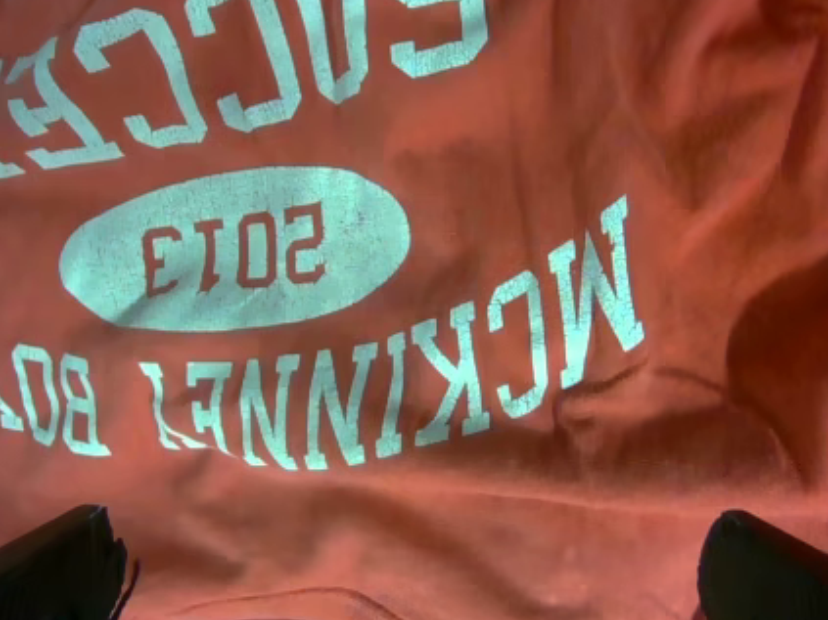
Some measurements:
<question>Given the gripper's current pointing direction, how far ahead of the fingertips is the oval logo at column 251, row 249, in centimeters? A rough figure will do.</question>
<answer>About 15 cm, forward only.</answer>
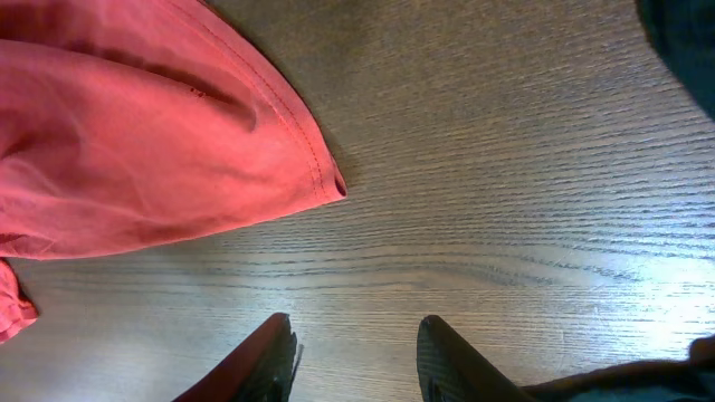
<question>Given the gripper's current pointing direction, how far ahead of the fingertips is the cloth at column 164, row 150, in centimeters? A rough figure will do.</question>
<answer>About 14 cm, forward only.</answer>
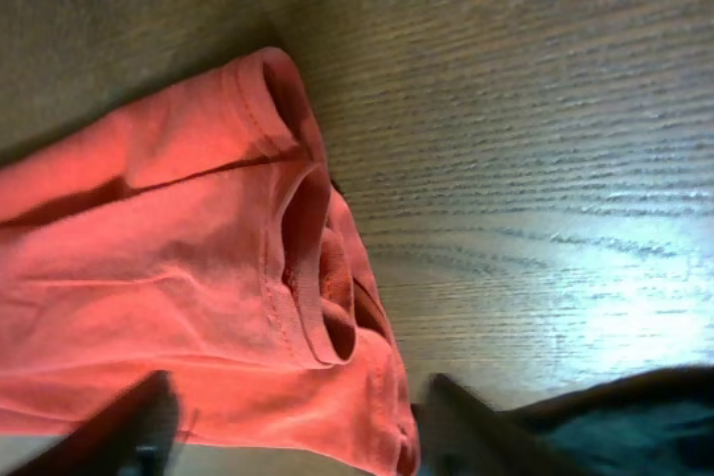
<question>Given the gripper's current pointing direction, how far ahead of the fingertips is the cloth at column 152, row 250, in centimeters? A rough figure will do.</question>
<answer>About 7 cm, forward only.</answer>
